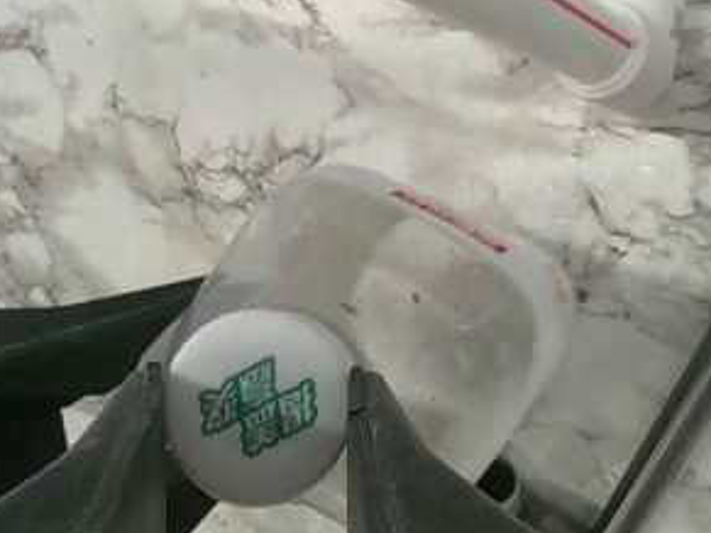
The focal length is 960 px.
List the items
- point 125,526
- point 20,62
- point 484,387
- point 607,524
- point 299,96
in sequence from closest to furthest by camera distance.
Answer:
point 125,526
point 484,387
point 607,524
point 299,96
point 20,62

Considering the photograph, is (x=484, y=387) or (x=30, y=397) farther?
(x=30, y=397)

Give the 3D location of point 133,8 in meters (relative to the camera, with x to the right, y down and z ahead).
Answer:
(-0.121, -0.140, 0.515)

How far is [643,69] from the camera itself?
0.322 meters

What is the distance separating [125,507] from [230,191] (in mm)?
391

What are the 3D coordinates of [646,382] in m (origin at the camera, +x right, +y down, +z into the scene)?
(0.108, 0.043, 0.364)

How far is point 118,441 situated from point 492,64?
0.318 metres

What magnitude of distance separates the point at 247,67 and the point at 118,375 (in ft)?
0.876

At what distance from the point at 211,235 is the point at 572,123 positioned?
0.192 m

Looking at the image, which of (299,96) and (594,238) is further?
(299,96)

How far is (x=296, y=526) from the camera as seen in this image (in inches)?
17.81

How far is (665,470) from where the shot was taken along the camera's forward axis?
33.9 cm

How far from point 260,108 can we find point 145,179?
85mm

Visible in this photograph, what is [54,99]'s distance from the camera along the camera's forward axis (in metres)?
0.549

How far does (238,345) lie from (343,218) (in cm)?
6.0

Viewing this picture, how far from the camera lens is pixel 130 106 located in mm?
515

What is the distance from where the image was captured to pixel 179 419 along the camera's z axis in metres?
0.123

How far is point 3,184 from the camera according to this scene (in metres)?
0.574

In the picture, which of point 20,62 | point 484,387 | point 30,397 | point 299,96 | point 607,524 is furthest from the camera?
point 20,62

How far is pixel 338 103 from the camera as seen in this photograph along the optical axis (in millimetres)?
441

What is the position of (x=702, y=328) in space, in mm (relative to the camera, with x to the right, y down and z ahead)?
(125, 23, 354)

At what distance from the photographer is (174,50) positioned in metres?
0.497
